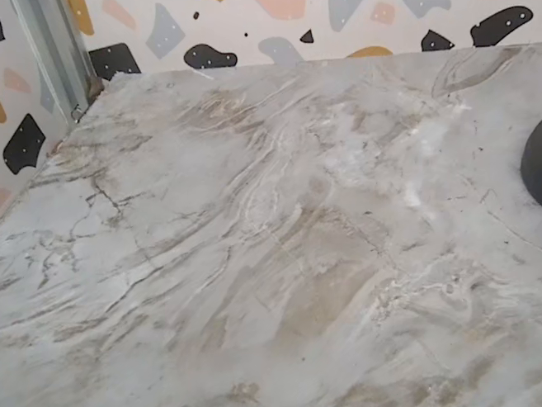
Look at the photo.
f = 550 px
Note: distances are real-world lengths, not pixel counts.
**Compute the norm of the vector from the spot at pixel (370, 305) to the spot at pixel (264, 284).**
It comes to 2.2 in.

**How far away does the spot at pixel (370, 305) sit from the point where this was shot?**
Roughly 10.2 in.

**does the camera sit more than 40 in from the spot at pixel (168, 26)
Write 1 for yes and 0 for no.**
0

